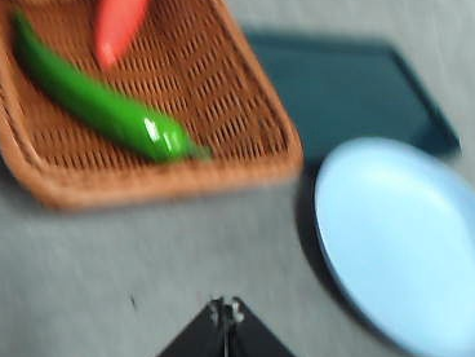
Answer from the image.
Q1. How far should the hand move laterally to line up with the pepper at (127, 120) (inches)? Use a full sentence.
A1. I need to move sideways to line up with the pepper at (127, 120), and the move is 2.5 in left.

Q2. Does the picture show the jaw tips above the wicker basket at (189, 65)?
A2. No.

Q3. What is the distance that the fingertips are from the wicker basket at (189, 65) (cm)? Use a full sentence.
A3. The gap from the gripper tips to the wicker basket at (189, 65) is around 34.7 cm.

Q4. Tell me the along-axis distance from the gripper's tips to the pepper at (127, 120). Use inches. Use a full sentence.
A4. To be level with the pepper at (127, 120), the gripper must still advance 9.9 in.

